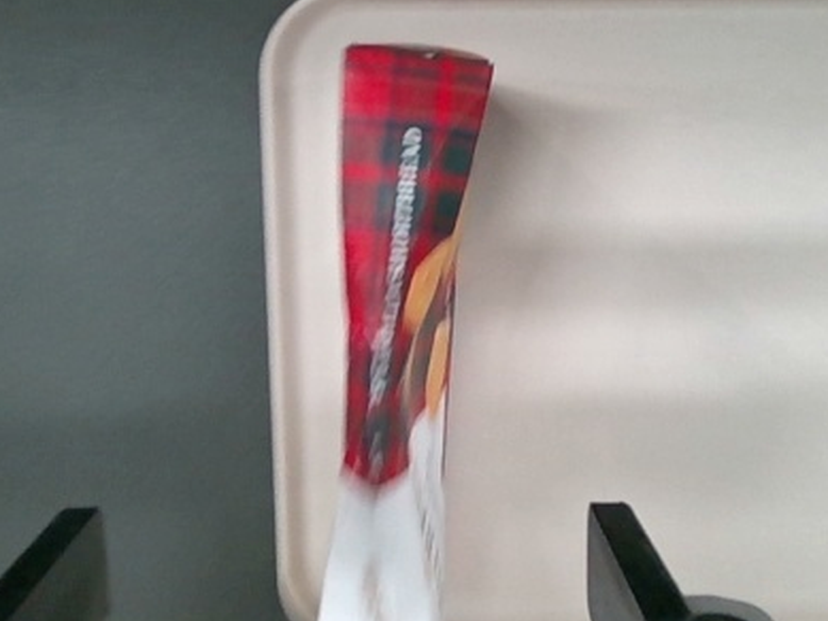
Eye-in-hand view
Operator: If I'm the end effector, what's the offset to the tray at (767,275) from my fingertips?
A: 0.158m left, 0.014m up and 0.167m forward
B: 0.158m right, 0.014m up and 0.167m forward
Robot: B
